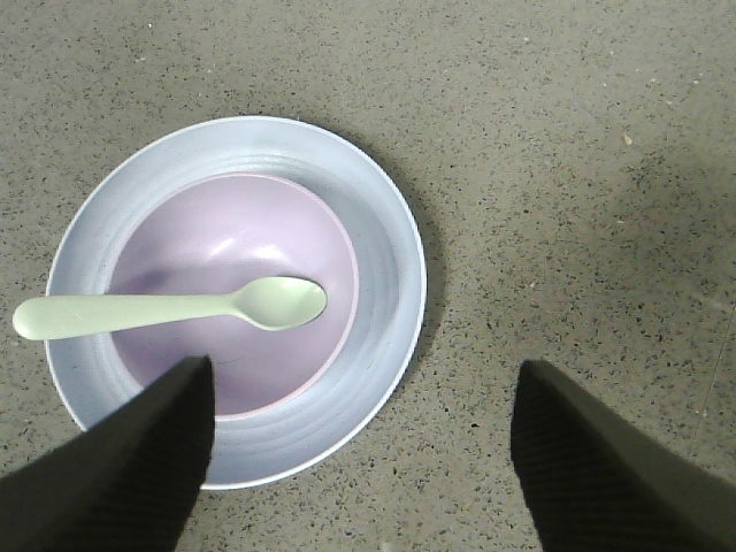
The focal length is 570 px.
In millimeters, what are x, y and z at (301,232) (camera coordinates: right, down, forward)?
(-40, -13, 341)

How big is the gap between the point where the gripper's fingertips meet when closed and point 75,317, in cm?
21.5

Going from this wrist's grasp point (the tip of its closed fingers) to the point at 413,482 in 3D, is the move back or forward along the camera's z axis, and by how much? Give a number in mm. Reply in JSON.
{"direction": "forward", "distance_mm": 195}

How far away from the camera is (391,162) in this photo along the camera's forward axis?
391 mm

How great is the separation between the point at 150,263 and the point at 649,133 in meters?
0.329

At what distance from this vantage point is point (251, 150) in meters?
0.380

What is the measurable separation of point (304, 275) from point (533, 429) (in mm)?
251

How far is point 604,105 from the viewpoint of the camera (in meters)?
0.397

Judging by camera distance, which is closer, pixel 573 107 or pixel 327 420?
pixel 327 420

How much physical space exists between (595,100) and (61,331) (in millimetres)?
357

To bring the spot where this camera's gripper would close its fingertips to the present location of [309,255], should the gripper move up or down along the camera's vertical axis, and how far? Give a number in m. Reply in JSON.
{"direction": "up", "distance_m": 0.030}

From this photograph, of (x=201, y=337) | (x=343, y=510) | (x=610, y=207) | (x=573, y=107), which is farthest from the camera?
(x=573, y=107)

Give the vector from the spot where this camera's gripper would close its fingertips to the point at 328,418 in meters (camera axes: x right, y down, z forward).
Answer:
(-0.023, 0.060, 0.196)

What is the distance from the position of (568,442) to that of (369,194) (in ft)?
0.905

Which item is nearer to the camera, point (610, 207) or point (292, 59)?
point (610, 207)

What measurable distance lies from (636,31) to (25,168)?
446 millimetres

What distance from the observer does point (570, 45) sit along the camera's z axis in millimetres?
418

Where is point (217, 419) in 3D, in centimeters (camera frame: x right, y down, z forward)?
(-7.2, 7.8, 27.4)

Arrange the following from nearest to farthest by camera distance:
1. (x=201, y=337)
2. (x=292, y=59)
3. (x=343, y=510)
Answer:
(x=343, y=510)
(x=201, y=337)
(x=292, y=59)

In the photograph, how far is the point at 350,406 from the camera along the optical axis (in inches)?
12.43

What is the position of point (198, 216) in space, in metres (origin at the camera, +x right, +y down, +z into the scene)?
(-0.102, -0.023, 0.342)

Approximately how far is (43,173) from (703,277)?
43.8cm

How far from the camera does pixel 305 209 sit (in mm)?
326

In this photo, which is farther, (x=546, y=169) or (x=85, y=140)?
(x=85, y=140)

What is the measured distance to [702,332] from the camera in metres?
0.336

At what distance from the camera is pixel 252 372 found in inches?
12.92

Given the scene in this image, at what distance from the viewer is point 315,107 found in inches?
16.19
